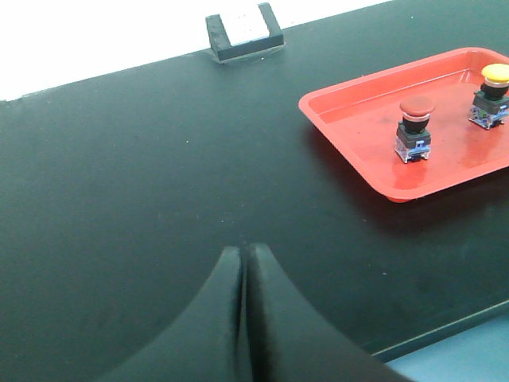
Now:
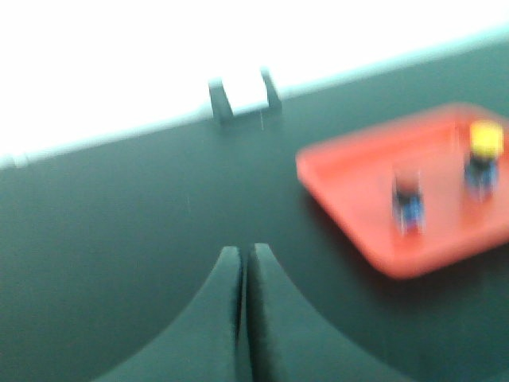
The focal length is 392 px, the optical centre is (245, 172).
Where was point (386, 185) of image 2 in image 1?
[391, 120]
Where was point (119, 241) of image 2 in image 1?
[118, 177]
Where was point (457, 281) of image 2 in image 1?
[459, 216]
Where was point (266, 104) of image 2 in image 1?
[266, 32]
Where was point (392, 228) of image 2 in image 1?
[396, 163]
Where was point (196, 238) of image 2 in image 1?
[196, 174]
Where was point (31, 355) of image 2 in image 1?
[36, 287]
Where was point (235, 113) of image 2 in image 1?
[232, 42]
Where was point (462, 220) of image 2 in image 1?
[468, 155]
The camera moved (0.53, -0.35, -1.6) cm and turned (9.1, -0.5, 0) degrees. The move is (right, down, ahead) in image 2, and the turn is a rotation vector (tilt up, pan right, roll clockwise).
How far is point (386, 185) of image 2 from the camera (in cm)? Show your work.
Match in image 1: (391, 120)
Lens distortion: small
With the camera's turn undone = (391, 120) rotated by (-9.1, 0.5, 0) degrees = (394, 182)
Parallax in x = 394 − 386 = 8 px, too small to triangulate
Depth by eye ≈ 59.1 cm
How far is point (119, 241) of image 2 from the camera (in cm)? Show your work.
Match in image 1: (118, 177)
Lens distortion: small
With the camera's turn undone = (118, 177) rotated by (-9.1, 0.5, 0) degrees = (120, 240)
Parallax in x = 120 − 119 = 1 px, too small to triangulate
Depth by eye ≈ 56.8 cm
